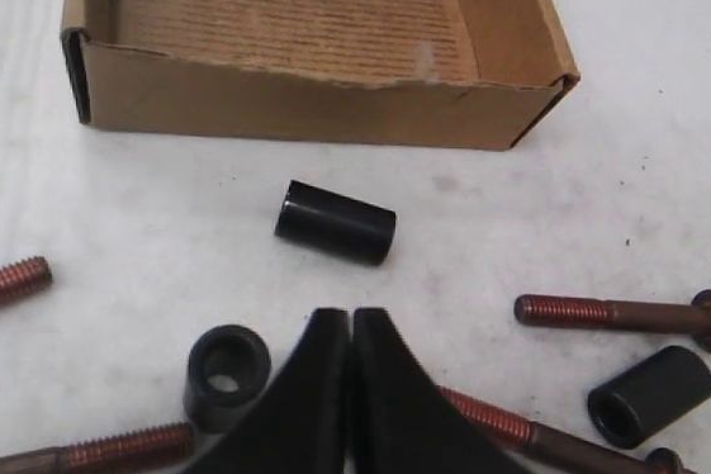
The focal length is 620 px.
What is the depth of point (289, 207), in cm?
17.8
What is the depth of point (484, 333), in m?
0.189
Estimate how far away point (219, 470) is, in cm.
6.6
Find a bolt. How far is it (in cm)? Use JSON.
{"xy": [570, 448], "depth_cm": 16.6}
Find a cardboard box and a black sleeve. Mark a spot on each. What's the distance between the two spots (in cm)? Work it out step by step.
Cardboard box: pixel (317, 118), depth: about 19.7 cm
Black sleeve: pixel (335, 223), depth: about 18.0 cm
Offset across the image: about 3.3 cm
Depth offset = 19.7 - 18.0 = 1.7 cm
Total distance = sqrt(offset across the image^2 + depth offset^2) = sqrt(3.3^2 + 1.7^2) = 3.7 cm
